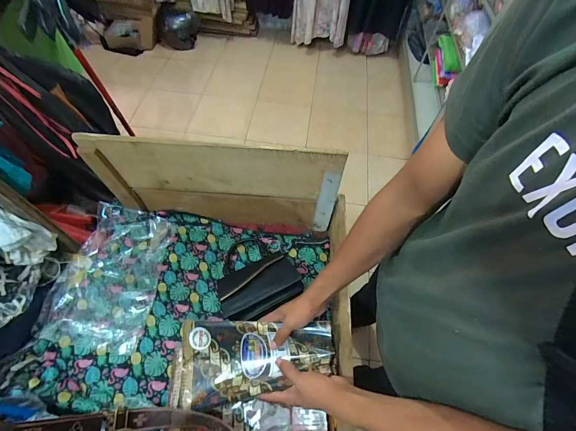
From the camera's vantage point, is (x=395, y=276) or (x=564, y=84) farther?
(x=395, y=276)

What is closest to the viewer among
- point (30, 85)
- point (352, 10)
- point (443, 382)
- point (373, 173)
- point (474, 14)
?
point (443, 382)

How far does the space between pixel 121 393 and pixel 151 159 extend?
0.522 m

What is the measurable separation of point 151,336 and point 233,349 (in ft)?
0.823

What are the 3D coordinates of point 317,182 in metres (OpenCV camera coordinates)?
(0.070, -0.078, 0.696)

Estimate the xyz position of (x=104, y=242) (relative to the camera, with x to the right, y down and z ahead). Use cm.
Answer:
(-52.4, 7.6, 82.9)

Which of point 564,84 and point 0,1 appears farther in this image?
point 0,1

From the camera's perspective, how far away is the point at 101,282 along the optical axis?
2.495 feet

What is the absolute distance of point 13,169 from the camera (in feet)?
2.152

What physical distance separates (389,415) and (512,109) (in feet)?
1.268

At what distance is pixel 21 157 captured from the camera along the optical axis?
0.787 m

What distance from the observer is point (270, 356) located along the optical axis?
22.34 inches

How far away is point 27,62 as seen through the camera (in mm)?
742

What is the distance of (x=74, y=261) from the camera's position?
0.780m

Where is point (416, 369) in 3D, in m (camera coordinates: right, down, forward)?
(0.175, 0.210, 0.396)

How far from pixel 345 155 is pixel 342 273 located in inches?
9.90

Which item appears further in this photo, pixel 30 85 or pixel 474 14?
pixel 474 14

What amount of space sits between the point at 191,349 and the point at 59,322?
0.349 meters

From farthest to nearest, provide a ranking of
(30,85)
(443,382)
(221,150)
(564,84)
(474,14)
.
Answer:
(474,14)
(30,85)
(221,150)
(443,382)
(564,84)

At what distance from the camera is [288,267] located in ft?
2.372

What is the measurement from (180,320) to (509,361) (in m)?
0.678

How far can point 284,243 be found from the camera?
840mm

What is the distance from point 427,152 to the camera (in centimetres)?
35.6
